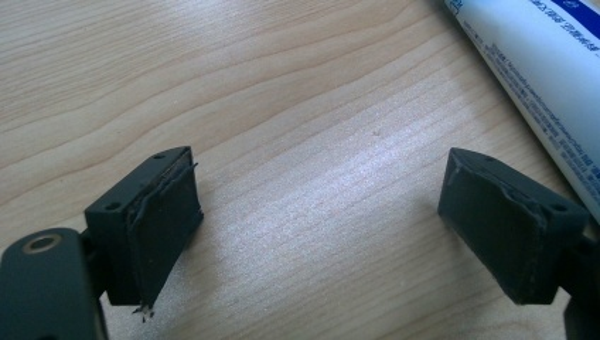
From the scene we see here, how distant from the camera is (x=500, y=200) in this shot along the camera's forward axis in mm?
67

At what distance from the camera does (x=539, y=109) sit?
107 millimetres

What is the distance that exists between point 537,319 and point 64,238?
0.411 feet

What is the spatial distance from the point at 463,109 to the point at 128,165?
129 mm

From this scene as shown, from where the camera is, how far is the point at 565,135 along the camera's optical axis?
0.331ft

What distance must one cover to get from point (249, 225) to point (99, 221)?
48 millimetres

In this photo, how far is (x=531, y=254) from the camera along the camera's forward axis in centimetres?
6.0

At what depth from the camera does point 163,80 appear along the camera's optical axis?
125 millimetres

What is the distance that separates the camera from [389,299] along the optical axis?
9.3cm

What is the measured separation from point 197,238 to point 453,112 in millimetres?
107

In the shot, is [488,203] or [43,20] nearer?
[488,203]

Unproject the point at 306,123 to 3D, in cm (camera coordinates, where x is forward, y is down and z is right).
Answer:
(11.8, -1.8, 0.2)

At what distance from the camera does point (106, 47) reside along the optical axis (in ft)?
0.432

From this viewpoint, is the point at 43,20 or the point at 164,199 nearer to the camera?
the point at 164,199

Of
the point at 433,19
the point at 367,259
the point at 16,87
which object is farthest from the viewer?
the point at 433,19

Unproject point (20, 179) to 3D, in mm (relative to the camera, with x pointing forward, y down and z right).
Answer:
(106, 3, -97)

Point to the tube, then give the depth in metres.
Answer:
[545, 78], 0.104 metres

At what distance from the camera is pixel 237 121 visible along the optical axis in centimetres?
11.8
